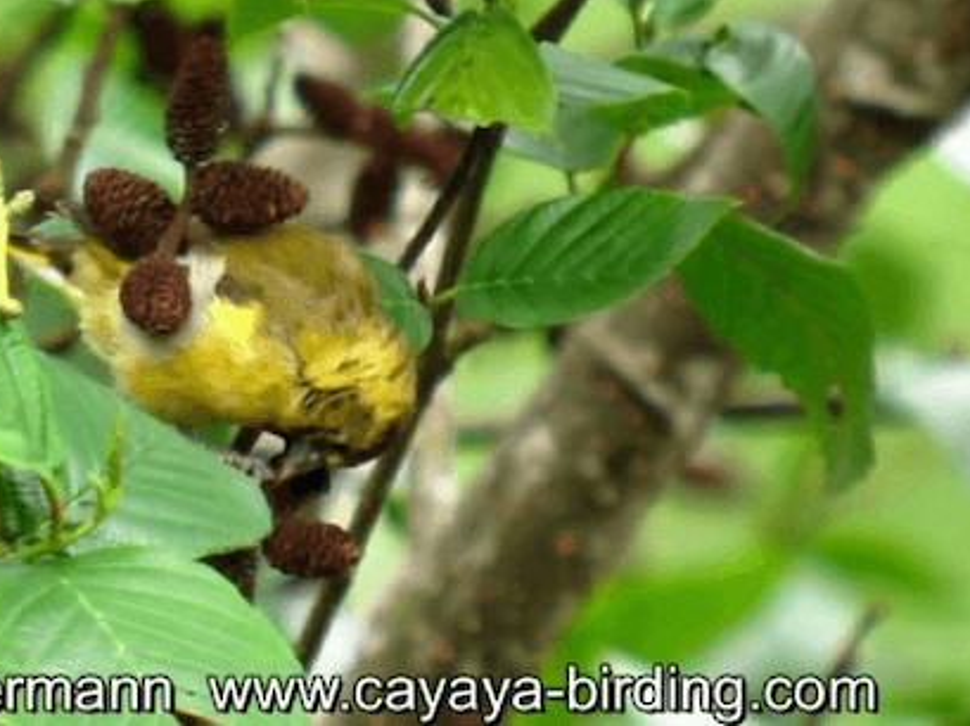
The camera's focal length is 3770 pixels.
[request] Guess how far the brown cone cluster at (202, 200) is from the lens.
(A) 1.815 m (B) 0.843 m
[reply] B
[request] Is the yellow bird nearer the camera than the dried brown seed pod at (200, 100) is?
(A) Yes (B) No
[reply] B
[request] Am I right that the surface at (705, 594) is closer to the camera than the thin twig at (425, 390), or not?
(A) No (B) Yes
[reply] A
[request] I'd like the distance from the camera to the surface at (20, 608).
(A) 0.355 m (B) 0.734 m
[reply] B
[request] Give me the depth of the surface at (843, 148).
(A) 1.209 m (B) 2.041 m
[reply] A
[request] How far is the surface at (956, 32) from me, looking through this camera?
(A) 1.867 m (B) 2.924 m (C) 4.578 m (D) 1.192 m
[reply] D
